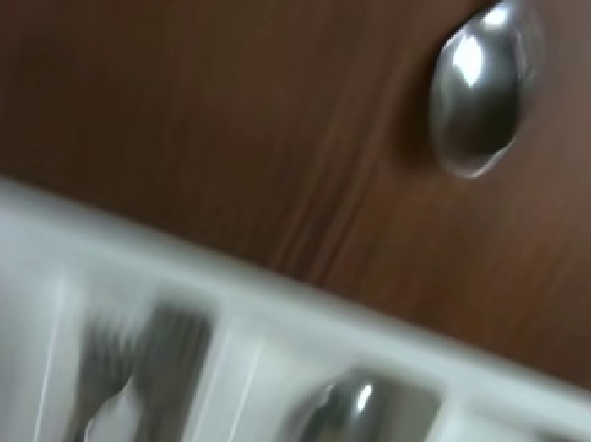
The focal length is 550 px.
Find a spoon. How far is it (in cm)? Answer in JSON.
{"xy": [487, 64], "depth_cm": 23.8}
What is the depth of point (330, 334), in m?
0.229
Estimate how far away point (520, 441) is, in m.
0.294
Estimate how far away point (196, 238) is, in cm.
26.9
